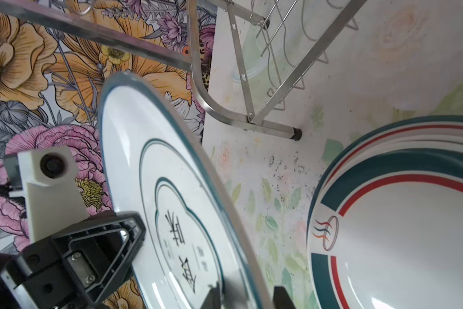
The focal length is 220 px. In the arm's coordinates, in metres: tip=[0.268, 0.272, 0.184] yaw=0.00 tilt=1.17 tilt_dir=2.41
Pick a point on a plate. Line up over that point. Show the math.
Plate: at (196, 253)
Going straight down, the gripper lands at: (416, 263)
Gap right in the picture ≈ -0.021 m
Gap up in the picture ≈ 0.017 m
Picture right, in the arm's axes = (cos(yaw), sin(yaw)) = (cos(0.00), sin(0.00)) = (1.000, 0.000)
Picture up, in the arm's axes = (-sin(yaw), cos(yaw)) = (0.000, 1.000)
Move = gap right × picture right + gap up × picture up = -0.021 × (1.000, 0.000) + 0.017 × (0.000, 1.000) = (-0.021, 0.017) m
Goal = tip + move = (0.268, 0.272) + (-0.021, 0.017) = (0.247, 0.289) m
Distance to move = √((-0.021)² + 0.017²) = 0.027 m
Already lined up (within 0.02 m)? 0.027 ≥ 0.02, so no
